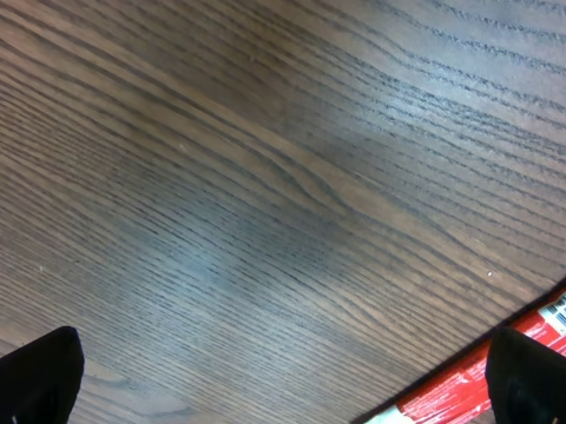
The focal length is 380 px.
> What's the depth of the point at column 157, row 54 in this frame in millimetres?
152 millimeters.
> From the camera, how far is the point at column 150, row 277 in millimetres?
189 millimeters.
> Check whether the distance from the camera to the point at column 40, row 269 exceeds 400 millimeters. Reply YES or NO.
NO.
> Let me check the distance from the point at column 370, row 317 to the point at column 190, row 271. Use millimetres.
91 millimeters.
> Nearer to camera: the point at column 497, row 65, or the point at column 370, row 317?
The point at column 497, row 65.
